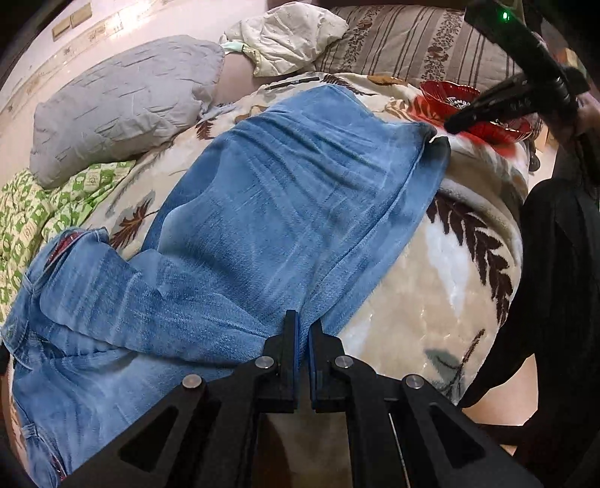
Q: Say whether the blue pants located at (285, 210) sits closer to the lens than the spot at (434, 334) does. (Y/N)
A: N.
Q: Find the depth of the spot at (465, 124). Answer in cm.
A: The camera is separated from the spot at (465, 124) by 15.7 centimeters.
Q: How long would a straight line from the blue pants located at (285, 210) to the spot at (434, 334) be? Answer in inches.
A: Between the blue pants located at (285, 210) and the spot at (434, 334), the distance is 5.2 inches.
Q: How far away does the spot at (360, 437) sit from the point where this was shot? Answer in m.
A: The range from the camera to the spot at (360, 437) is 0.046 meters.
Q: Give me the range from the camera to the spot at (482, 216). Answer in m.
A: Measured from the camera, the spot at (482, 216) is 0.159 meters away.
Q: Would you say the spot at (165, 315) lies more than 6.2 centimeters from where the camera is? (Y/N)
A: Y.
